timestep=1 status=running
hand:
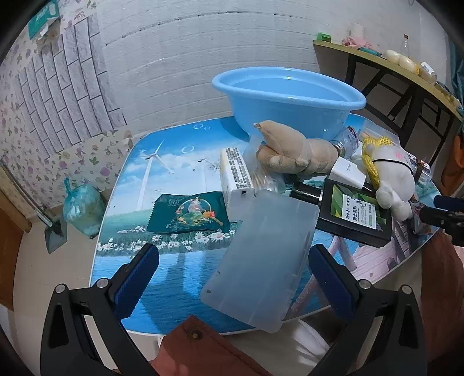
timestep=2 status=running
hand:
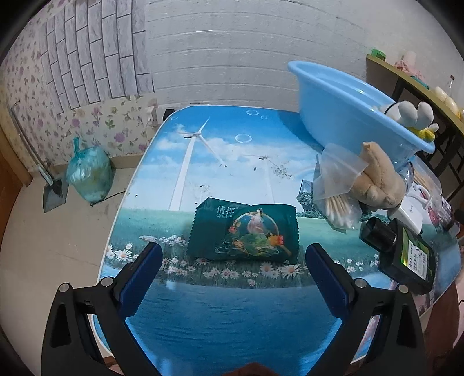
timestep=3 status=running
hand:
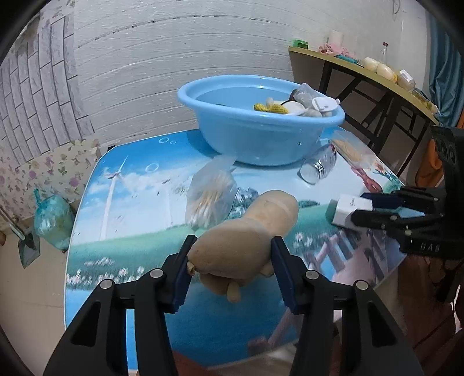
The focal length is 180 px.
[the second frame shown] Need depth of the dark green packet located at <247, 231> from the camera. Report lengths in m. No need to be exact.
0.13 meters
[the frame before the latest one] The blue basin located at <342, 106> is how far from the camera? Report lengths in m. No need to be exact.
0.14 meters
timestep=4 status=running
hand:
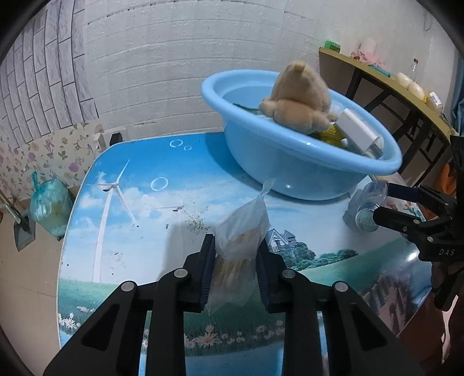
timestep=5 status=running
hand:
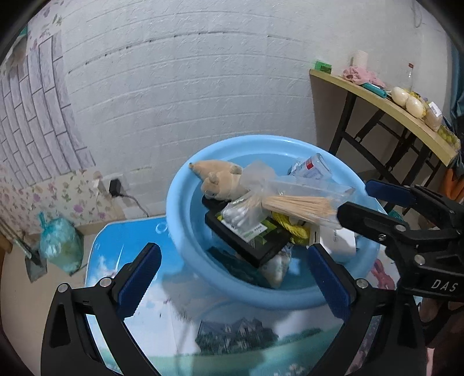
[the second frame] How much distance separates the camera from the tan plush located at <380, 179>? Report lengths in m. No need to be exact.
0.10 meters
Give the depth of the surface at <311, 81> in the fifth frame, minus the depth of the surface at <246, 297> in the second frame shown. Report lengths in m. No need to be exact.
0.45 meters
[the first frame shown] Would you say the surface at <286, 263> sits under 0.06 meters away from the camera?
no
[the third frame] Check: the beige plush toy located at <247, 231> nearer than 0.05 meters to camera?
no
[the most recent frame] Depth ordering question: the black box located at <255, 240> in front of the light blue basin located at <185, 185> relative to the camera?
yes
